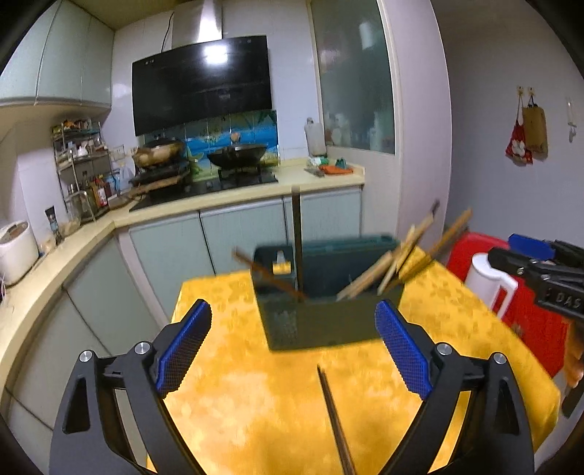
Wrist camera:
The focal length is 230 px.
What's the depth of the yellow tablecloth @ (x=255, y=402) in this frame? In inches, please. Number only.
10.2
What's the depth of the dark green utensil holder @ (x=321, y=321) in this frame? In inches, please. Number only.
12.0
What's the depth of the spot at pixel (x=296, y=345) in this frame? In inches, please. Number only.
13.1
